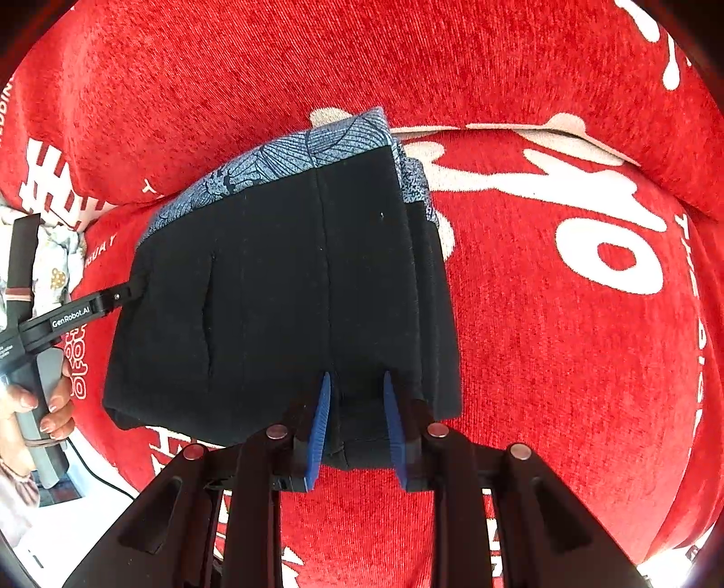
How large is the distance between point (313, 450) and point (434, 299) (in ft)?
0.278

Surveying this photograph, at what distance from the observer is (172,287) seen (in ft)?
0.547

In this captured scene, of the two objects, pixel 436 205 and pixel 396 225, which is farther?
pixel 436 205

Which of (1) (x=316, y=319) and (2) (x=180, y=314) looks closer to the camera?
(1) (x=316, y=319)

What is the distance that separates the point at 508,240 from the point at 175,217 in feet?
0.814

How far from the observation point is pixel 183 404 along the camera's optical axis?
145mm

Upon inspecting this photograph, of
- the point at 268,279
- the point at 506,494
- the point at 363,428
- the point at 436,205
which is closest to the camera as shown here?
the point at 506,494

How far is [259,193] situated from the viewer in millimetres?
155

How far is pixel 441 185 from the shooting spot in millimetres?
184

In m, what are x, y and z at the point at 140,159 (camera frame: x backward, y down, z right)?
(-0.197, -0.159, -0.231)

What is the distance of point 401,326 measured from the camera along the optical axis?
0.121m

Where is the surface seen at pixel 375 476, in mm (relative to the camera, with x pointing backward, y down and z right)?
(-154, 107, 12)

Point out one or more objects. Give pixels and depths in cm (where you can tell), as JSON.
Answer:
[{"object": "pants", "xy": [272, 294], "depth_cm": 14.1}, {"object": "black cable", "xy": [116, 488]}]

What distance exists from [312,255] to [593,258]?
0.622ft

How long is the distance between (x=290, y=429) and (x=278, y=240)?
0.336ft

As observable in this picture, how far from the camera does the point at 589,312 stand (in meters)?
0.136

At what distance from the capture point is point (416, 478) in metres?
0.064

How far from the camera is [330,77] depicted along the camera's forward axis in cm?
13.8
